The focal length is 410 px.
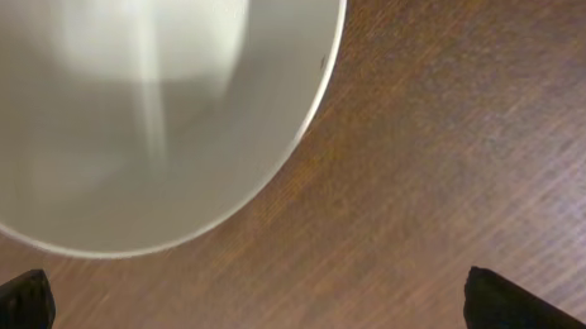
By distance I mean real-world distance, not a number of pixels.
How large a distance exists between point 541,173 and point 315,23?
0.357 ft

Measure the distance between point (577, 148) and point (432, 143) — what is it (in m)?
0.05

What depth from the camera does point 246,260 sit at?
7.85 inches

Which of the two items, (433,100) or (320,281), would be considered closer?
(433,100)

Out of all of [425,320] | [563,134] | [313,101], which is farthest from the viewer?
[425,320]

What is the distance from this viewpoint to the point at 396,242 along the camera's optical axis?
0.19 meters

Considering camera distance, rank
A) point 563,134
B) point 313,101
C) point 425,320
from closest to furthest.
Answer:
point 313,101, point 563,134, point 425,320

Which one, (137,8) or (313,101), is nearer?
(313,101)

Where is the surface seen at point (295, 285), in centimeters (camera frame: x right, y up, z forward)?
(0.1, -5.7, 19.8)

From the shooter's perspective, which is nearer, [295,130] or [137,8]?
[295,130]

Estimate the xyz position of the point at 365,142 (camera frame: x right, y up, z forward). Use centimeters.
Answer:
(3.0, 1.0, 18.1)

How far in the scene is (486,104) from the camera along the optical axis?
0.17 metres

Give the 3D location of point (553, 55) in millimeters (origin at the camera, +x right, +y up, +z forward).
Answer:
(99, 42, 165)

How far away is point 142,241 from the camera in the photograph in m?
0.16

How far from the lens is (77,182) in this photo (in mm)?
185

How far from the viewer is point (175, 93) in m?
0.19

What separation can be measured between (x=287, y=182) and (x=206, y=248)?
0.05 m

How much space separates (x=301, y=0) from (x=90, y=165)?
0.12m

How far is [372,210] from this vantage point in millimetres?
186

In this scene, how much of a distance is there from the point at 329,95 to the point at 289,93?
31 millimetres

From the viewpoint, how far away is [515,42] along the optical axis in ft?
0.55

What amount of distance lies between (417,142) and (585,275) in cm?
8.4

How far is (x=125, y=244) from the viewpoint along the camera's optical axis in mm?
157
